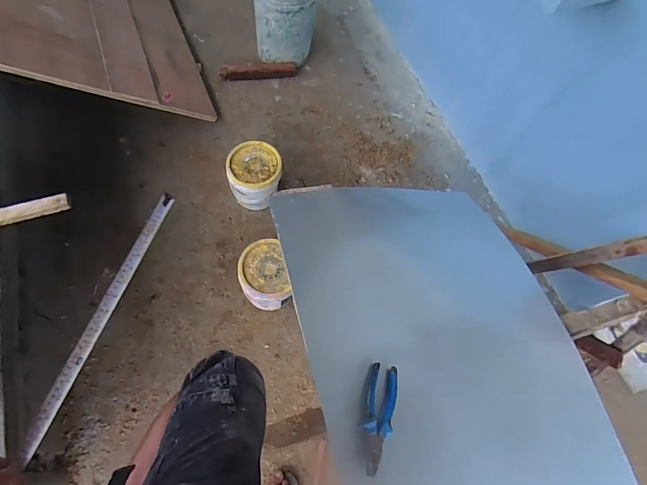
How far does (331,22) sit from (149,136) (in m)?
1.088

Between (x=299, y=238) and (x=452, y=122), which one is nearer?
(x=299, y=238)

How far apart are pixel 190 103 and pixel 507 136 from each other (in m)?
1.251

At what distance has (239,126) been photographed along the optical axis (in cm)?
168.2

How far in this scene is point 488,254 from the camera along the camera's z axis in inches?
42.09

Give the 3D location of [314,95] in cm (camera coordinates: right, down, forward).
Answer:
(-4.9, -67.7, 180.2)

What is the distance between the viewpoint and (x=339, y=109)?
179.0cm

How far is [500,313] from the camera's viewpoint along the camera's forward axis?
1037 mm

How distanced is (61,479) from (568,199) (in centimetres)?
183.7

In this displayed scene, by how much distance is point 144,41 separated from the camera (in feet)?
5.042

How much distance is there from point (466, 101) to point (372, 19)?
79.1cm

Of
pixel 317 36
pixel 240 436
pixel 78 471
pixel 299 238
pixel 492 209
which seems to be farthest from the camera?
pixel 317 36

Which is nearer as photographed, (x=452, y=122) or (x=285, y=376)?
(x=285, y=376)

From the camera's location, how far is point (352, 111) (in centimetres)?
179.9

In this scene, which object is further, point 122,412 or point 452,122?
point 452,122

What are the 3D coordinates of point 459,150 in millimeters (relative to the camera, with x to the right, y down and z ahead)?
(587, -405, 1783)

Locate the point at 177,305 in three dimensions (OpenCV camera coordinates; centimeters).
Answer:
(-52.9, 22.6, 134.8)

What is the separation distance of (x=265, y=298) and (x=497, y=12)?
1177 mm

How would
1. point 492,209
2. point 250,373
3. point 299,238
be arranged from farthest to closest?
point 492,209 > point 299,238 > point 250,373

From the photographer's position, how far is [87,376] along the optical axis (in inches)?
47.16

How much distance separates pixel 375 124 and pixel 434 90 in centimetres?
29.7

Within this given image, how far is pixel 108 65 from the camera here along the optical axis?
1330 mm

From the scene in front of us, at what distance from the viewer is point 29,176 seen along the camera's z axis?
4.096 feet
